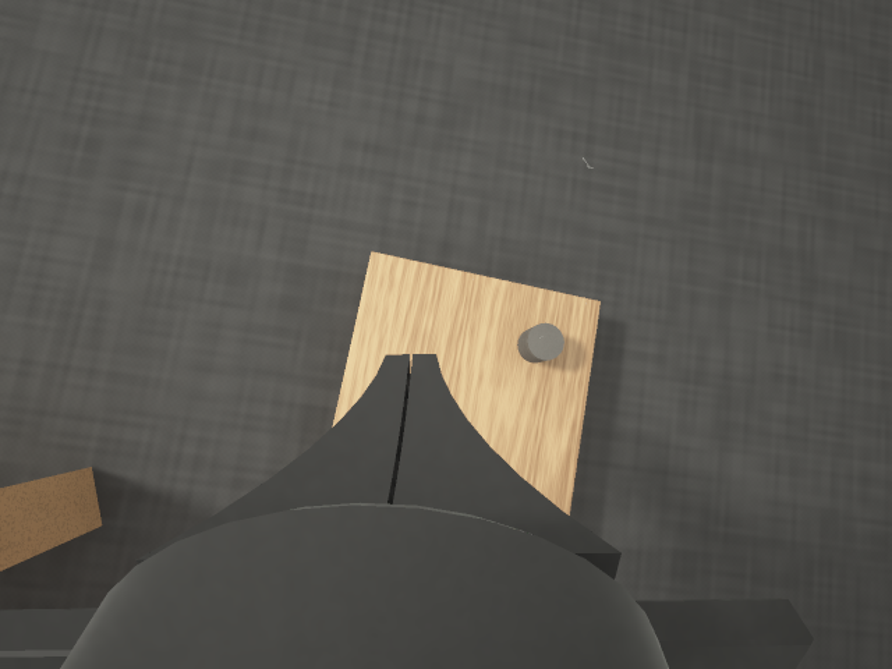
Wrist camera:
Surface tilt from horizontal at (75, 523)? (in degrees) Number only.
90
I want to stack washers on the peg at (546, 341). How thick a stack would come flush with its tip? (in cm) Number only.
1.7
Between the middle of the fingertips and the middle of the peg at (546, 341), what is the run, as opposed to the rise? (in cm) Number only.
6.2
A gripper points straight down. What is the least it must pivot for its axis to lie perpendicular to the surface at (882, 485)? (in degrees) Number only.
0
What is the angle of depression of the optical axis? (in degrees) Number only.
80
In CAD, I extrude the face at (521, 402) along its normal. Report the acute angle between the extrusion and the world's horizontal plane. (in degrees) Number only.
90
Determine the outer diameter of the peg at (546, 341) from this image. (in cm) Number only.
1.6
